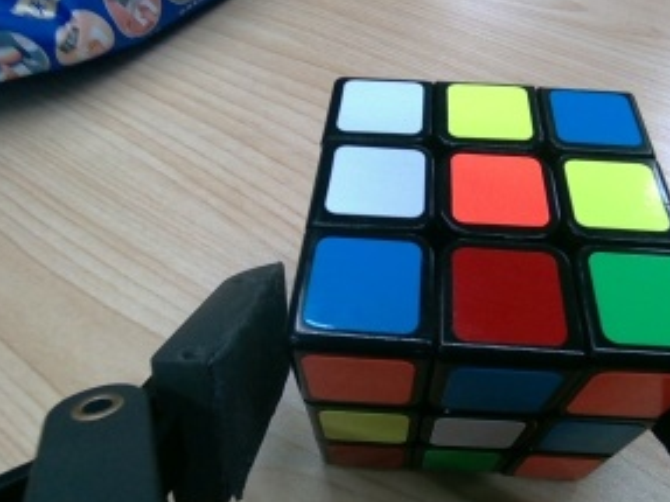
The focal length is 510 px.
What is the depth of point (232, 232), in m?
0.143
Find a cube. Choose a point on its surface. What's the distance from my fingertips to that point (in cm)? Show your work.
Where the fingertips would meet: pixel (449, 295), depth ~ 11.2 cm
Cube: pixel (500, 267), depth ~ 6.5 cm
Forward = object depth - fingertip depth = 6.5 - 11.2 = -4.7 cm
Right of the fingertips ~ 0.3 cm
Down from the fingertips ~ -0.6 cm
Total distance = sqrt(forward**2 + right**2 + down**2) = sqrt((-4.7)**2 + 0.3**2 + (-0.6)**2) = 4.7 cm
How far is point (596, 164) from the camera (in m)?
0.076
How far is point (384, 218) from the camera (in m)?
0.068
